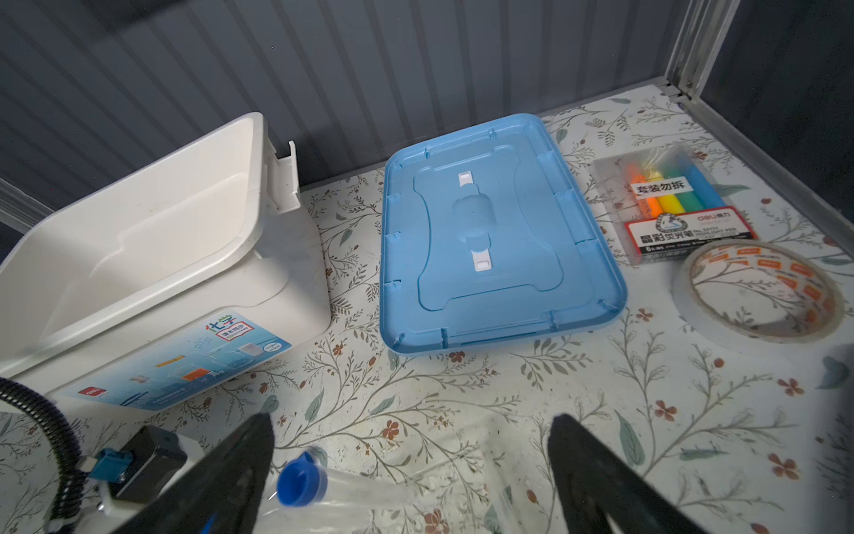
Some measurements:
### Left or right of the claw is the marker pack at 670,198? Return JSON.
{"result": "right"}

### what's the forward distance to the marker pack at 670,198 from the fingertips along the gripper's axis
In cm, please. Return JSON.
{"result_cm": 23.7}

